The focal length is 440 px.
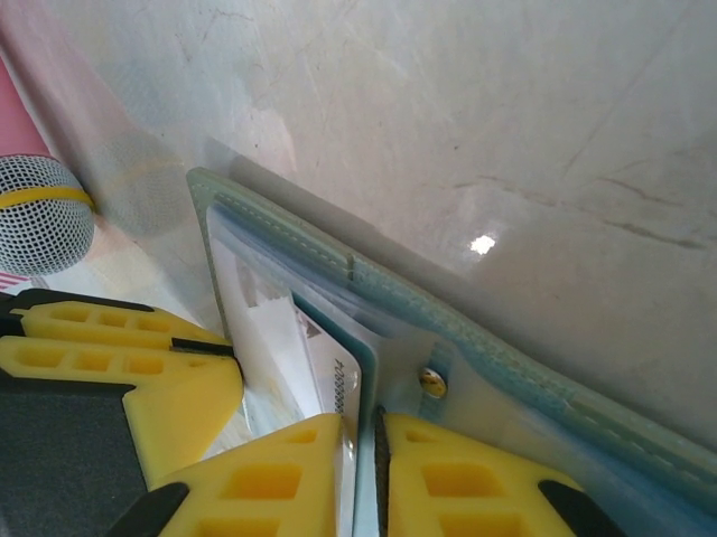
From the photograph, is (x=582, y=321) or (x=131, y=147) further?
(x=131, y=147)

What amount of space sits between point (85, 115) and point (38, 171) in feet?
0.129

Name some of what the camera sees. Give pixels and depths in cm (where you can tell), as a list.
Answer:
- yellow band [45, 195]
- holder [484, 349]: 7.1 cm

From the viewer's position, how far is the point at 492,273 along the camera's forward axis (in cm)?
7.0

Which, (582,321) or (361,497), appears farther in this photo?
(361,497)

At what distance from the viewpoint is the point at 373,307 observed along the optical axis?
0.287ft

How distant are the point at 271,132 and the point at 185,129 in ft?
0.132

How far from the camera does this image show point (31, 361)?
0.111m

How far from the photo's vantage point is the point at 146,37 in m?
0.118

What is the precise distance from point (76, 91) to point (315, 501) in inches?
7.27

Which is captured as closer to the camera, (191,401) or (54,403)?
(54,403)

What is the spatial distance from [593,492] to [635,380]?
0.019 metres

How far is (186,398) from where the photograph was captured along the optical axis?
119 mm

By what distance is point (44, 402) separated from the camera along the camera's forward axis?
0.321 ft

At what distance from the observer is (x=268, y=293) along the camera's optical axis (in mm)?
113

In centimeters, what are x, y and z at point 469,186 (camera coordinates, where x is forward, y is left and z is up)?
(6.7, -1.8, 1.3)

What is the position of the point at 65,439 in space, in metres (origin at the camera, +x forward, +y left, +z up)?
(0.102, 0.067, -0.040)

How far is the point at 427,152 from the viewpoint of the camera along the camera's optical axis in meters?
0.070
